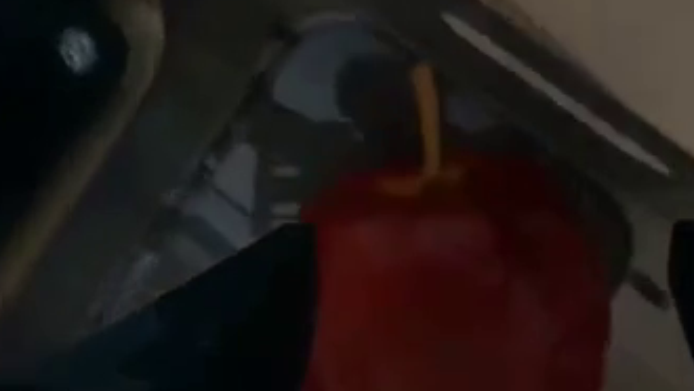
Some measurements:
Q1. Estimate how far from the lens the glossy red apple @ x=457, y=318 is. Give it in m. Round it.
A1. Roughly 0.13 m.

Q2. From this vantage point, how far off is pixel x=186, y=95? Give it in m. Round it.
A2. Roughly 0.20 m.

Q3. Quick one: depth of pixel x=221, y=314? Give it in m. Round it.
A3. Roughly 0.08 m.

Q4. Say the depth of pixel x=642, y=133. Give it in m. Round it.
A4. Roughly 0.19 m.

